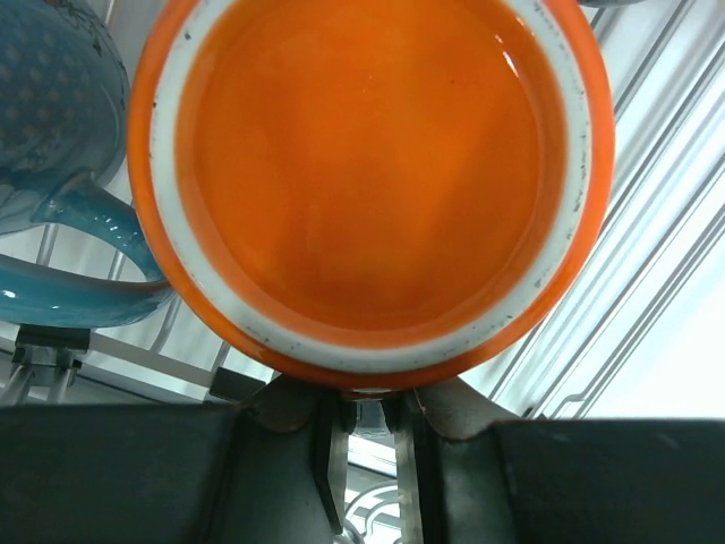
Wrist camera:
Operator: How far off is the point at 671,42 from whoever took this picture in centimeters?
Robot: About 19.3 cm
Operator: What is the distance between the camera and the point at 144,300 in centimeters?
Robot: About 11.1 cm
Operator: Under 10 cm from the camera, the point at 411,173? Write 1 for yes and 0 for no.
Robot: 1
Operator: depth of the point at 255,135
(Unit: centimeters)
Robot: About 8.4 cm
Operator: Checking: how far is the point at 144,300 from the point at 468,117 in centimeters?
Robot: About 8.8 cm
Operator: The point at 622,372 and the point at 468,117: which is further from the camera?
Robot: The point at 622,372
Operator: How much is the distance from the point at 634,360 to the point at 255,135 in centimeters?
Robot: About 26.1 cm
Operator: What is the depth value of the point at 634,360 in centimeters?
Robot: About 25.8 cm
